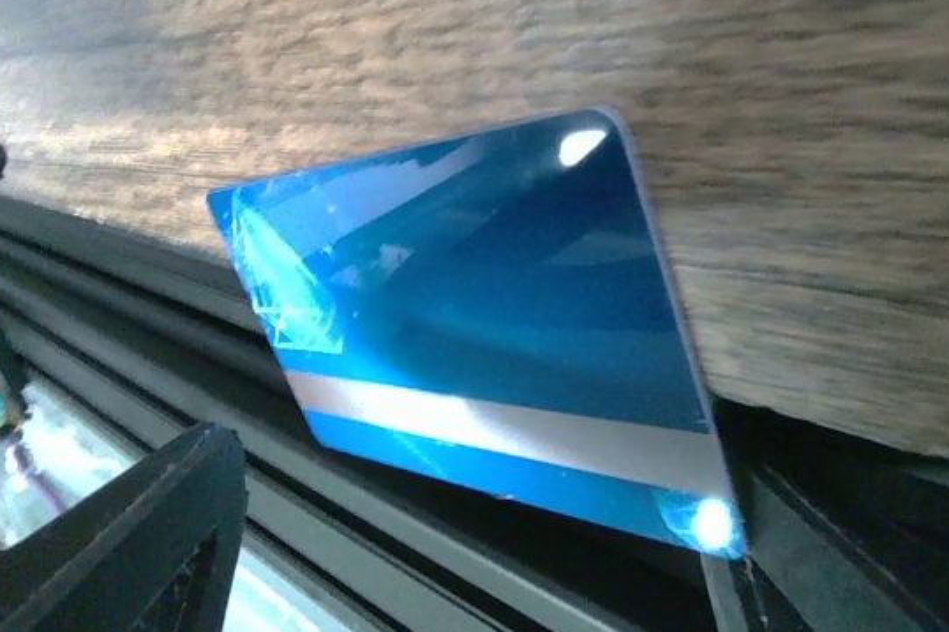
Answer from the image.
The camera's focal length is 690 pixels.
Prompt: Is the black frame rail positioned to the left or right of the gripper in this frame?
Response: Confirmed: right.

